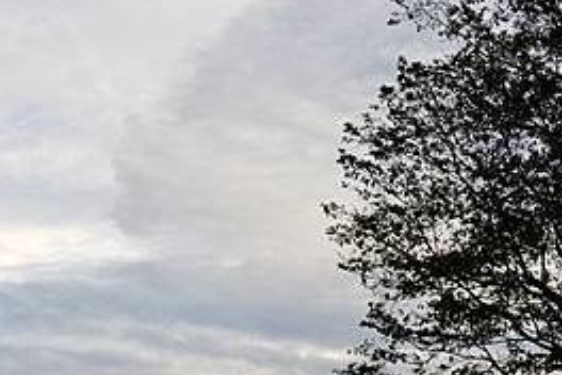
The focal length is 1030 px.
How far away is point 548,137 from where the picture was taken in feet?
105

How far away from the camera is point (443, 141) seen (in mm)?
33098

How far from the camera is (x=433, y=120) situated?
33.4m

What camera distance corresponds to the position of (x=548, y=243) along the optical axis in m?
31.8

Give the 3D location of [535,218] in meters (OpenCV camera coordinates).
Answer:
(7.79, 0.95, 31.45)

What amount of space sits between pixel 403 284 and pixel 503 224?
3632mm

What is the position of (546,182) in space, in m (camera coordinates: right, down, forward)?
(8.15, -0.15, 31.65)

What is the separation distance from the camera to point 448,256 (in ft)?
104

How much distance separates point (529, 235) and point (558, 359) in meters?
4.03

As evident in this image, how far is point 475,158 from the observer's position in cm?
3262

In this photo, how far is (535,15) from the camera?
33.6m

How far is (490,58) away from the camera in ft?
109

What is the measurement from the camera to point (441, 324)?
31.7 meters

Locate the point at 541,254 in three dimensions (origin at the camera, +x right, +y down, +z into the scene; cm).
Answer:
(807, 208, 3173)

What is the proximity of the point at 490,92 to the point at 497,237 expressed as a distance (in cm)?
470
